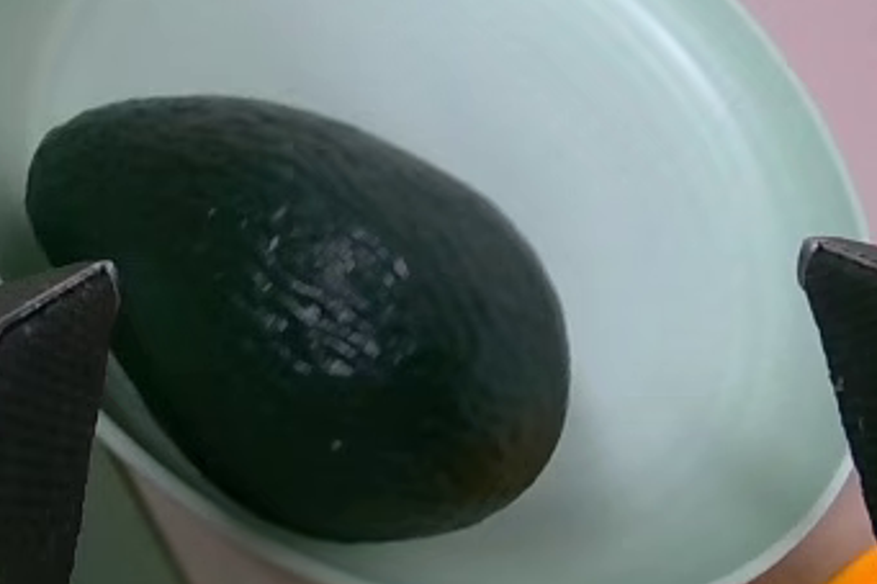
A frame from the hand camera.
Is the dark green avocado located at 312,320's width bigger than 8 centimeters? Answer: Nope.
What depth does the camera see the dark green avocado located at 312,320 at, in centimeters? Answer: Roughly 12.8 centimeters.
